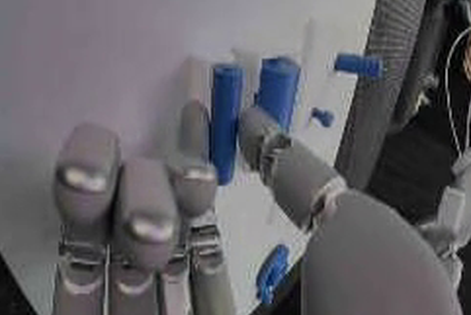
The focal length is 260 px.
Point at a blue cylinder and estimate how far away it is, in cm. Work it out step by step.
Pixel: (276, 92)
Edge pixels: (259, 89), (296, 95)
Span in the image = sqrt((296 - 259)^2 + (95 - 89)^2) = 37 px
True span ≈ 2.4 cm
Depth = focal length * true span / span in the image = 260 * 2.4 / 37 = 16.9 cm
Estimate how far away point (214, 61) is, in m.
0.15
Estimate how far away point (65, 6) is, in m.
0.08
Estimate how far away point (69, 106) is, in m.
0.10
